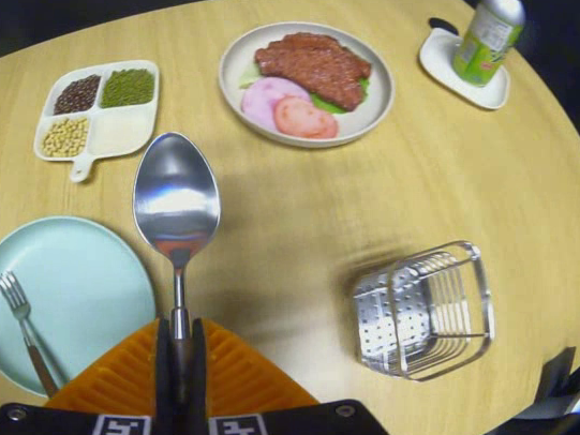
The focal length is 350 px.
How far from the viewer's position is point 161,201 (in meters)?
0.152

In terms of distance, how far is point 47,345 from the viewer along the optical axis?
27.2cm

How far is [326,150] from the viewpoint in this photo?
1.251 ft

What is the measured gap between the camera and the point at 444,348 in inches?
11.65

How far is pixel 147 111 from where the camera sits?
0.382 m

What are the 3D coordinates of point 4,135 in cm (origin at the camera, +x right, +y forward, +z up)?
(-40.1, 36.7, 13.0)

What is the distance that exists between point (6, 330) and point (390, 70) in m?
0.598

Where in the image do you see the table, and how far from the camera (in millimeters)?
(302, 209), 359 millimeters

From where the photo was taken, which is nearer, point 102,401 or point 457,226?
point 102,401

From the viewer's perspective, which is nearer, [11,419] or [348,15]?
[11,419]

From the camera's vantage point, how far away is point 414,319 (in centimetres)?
31.9

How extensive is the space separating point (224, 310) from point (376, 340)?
0.484ft

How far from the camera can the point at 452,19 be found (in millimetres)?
499

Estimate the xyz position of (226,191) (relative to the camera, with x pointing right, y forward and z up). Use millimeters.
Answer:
(-66, 363, 31)

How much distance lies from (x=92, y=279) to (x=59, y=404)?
27.0cm

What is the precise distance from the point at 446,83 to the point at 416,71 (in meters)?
0.048

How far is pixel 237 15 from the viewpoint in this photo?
1.550 feet

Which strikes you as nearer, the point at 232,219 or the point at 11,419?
the point at 11,419
